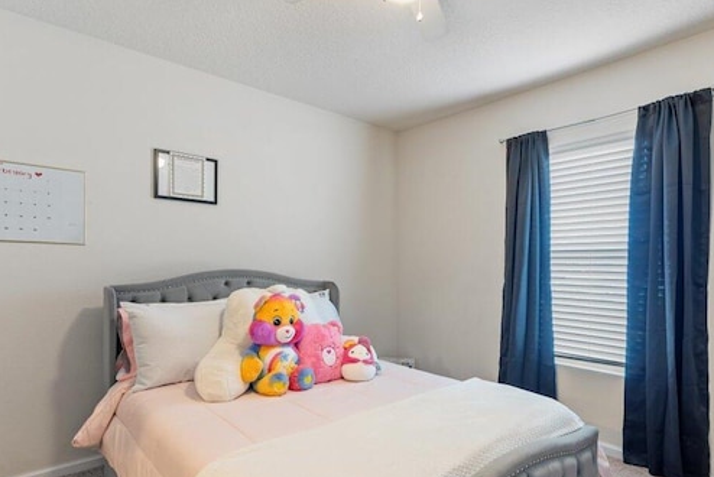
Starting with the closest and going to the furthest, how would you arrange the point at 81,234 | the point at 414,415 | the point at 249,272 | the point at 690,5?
the point at 414,415
the point at 690,5
the point at 81,234
the point at 249,272

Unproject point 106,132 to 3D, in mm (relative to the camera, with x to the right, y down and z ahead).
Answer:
(-1481, -623, 2656)

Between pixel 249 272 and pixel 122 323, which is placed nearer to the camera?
pixel 122 323

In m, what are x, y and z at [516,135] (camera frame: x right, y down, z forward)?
(1.21, -0.77, 3.21)

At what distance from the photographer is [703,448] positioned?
2150 mm

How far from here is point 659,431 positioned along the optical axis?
2283mm

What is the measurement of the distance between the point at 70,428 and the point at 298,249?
6.01ft

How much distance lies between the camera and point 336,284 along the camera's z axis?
3.59 metres

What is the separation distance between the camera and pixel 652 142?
95.9 inches

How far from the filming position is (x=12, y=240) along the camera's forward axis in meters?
2.35

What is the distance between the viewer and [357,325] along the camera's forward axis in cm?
380

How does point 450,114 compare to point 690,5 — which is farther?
point 450,114

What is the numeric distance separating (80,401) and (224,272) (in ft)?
3.55

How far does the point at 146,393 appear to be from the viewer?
2.03m

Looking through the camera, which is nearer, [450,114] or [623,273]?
[623,273]

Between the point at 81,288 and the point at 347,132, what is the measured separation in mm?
2342

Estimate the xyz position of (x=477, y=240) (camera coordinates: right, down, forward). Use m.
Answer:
(0.99, 0.02, 3.45)

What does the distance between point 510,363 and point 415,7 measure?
238 cm

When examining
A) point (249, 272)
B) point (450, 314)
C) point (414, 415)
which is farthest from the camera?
point (450, 314)

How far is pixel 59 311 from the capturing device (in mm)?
2468

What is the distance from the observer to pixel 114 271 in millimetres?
2645

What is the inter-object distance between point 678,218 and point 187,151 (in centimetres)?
302

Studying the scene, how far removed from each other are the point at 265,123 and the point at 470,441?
8.90 ft
